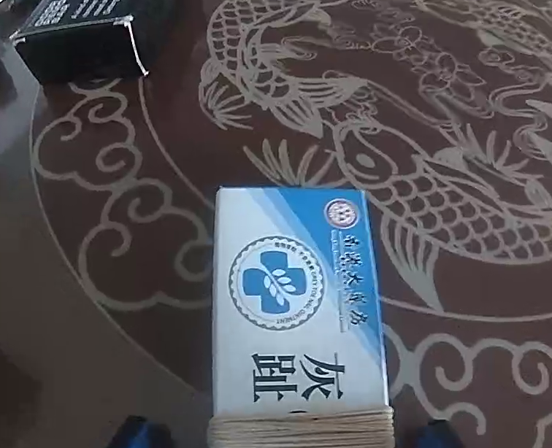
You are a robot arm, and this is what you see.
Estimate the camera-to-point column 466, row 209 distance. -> roughly 15.4 centimetres
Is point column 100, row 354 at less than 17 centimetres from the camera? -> yep
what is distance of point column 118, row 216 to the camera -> roughly 15.4 centimetres
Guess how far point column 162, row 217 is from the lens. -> roughly 15.3 centimetres
